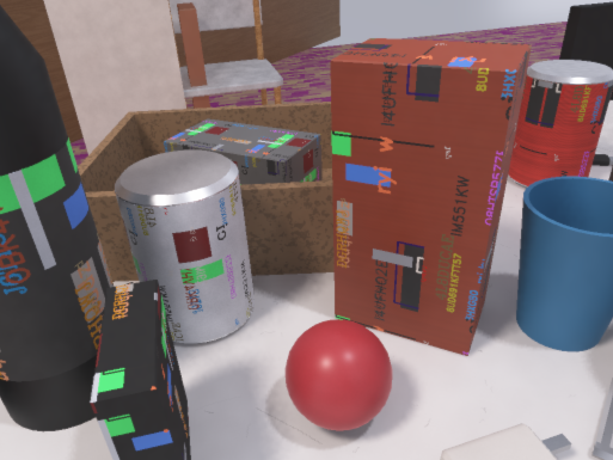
the can near (x=190, y=240) z-depth (inches) ... 11.3
the ball near (x=338, y=374) z-depth (inches) ... 9.4
the cup near (x=581, y=263) z-depth (inches) ... 10.7
point (x=73, y=339) z-depth (inches) ... 10.0
point (x=425, y=160) z-depth (inches) ... 10.3
point (x=447, y=140) z-depth (inches) ... 9.9
point (x=253, y=257) depth from viewpoint (inches) ... 15.2
